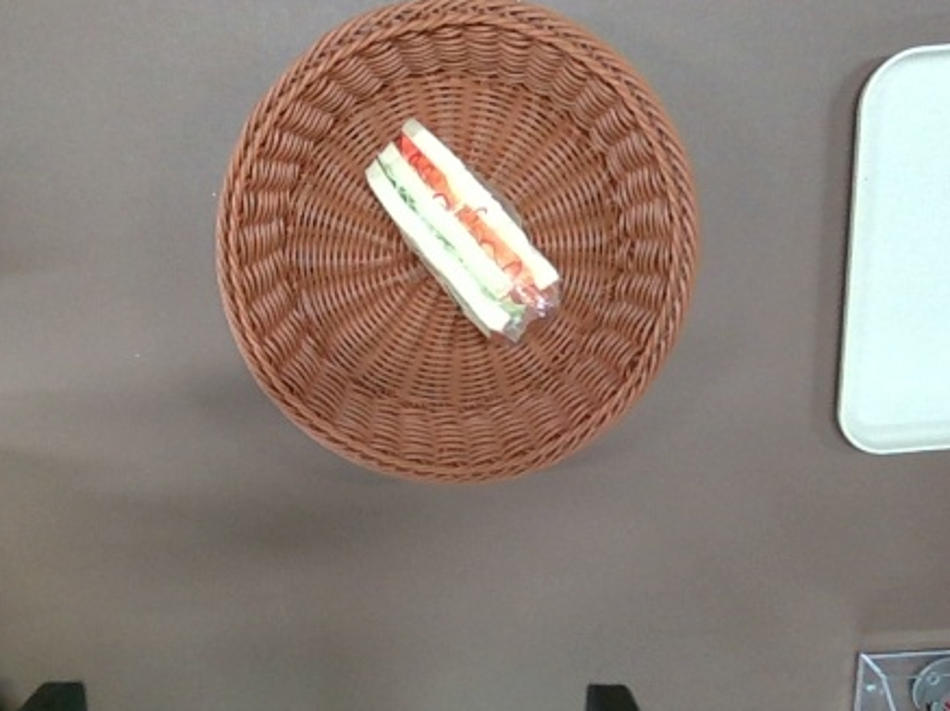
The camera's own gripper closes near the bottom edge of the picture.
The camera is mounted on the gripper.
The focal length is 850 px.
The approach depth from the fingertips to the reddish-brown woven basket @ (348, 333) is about 0.42m.
